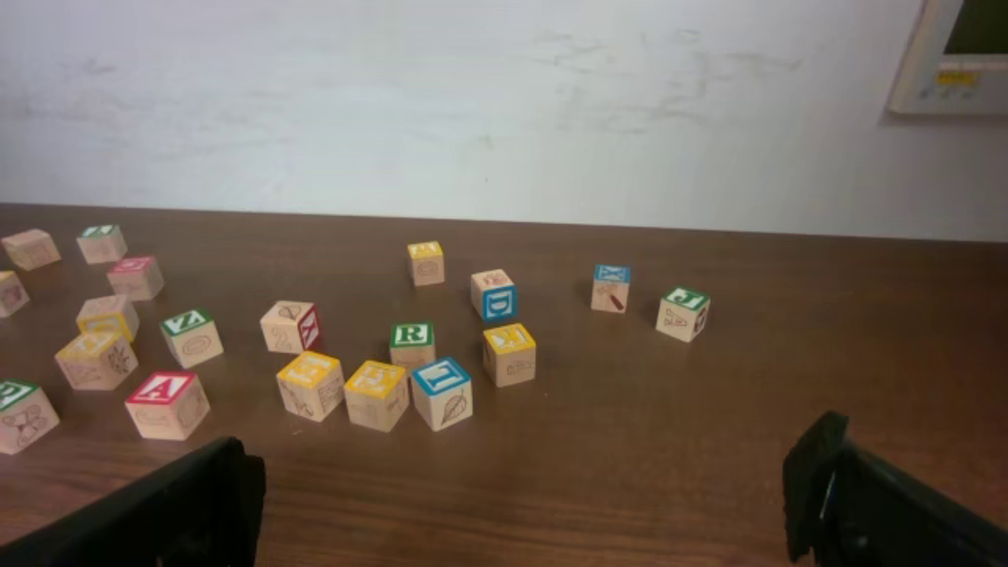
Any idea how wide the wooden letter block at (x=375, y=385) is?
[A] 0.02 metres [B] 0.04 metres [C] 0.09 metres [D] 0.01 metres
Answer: [B] 0.04 metres
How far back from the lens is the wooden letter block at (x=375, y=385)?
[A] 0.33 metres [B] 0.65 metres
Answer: [A] 0.33 metres
